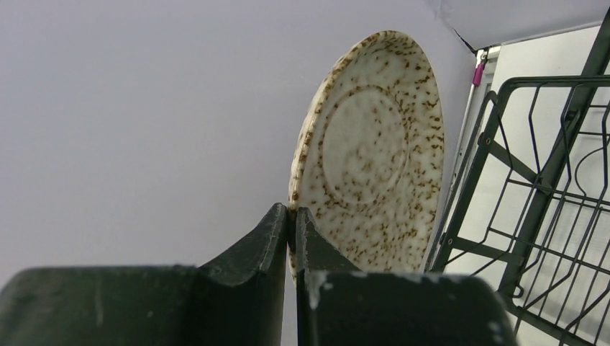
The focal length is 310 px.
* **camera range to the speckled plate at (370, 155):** 0.167 m
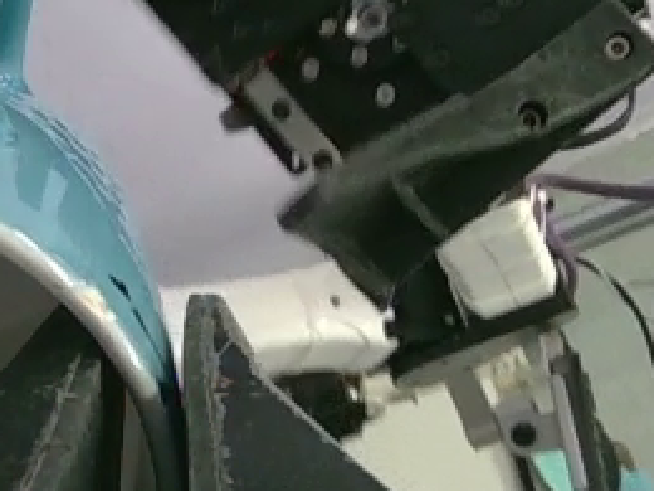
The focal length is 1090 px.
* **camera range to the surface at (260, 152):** 0.899 m
